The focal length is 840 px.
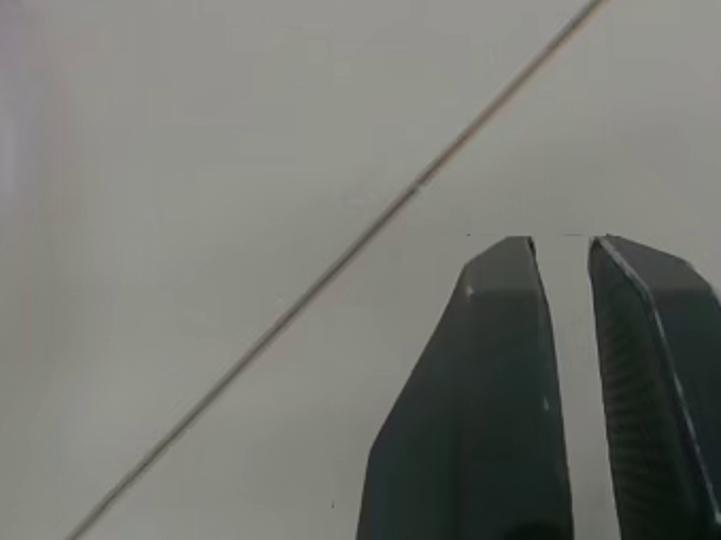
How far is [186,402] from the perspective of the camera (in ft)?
0.548

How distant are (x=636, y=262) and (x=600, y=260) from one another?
10 mm

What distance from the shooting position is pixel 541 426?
6.3cm

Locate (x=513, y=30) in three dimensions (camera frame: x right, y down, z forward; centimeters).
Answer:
(3.1, -4.9, 16.7)

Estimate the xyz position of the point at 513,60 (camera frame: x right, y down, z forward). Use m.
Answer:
(0.031, -0.042, 0.164)

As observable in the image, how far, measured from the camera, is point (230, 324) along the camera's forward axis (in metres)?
0.169

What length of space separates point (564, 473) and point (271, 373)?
0.106m

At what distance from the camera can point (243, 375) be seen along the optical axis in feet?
0.535

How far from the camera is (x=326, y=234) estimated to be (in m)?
0.167

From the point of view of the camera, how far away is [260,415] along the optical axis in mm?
159

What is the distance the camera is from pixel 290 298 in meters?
0.165

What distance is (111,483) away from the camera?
169 millimetres

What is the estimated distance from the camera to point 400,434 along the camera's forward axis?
68mm

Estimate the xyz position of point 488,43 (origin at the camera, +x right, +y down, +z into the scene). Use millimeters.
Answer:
(26, -47, 169)
